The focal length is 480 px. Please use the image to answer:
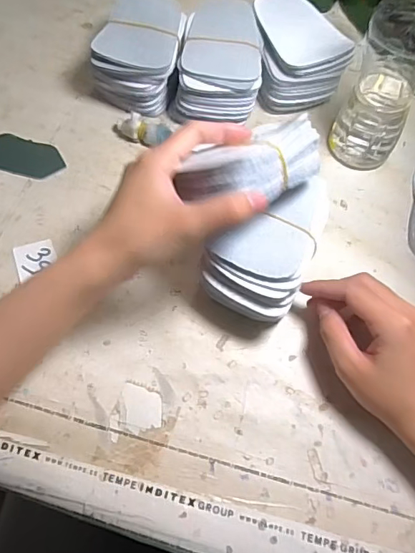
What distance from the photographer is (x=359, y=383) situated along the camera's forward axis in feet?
1.070

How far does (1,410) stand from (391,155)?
1.353ft

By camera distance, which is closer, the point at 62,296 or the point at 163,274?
the point at 62,296

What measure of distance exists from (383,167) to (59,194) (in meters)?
0.306

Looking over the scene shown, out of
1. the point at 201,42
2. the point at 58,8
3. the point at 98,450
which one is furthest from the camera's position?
the point at 58,8

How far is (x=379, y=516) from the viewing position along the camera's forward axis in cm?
33.2

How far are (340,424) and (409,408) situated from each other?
58 mm

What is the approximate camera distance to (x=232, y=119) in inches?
17.67

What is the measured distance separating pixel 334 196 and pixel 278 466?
9.65 inches

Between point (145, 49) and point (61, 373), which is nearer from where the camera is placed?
point (61, 373)

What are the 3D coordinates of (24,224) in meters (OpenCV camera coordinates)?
(-0.157, -0.045, 0.407)

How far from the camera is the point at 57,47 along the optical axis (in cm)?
49.1

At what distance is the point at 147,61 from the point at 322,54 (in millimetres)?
160

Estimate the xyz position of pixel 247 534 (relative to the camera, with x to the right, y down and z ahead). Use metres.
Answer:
(0.027, 0.174, 0.322)

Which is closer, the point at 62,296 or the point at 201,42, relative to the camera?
the point at 62,296

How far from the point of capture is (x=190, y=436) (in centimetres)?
34.6

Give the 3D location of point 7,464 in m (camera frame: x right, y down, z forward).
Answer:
(-0.139, 0.131, 0.330)

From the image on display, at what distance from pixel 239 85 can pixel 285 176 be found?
151mm

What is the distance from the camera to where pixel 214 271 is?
0.345 meters

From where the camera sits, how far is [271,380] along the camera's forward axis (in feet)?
1.198

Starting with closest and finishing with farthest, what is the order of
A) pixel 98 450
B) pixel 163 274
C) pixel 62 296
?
pixel 62 296 < pixel 98 450 < pixel 163 274

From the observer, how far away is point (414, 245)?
424mm

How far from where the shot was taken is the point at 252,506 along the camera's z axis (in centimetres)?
32.9
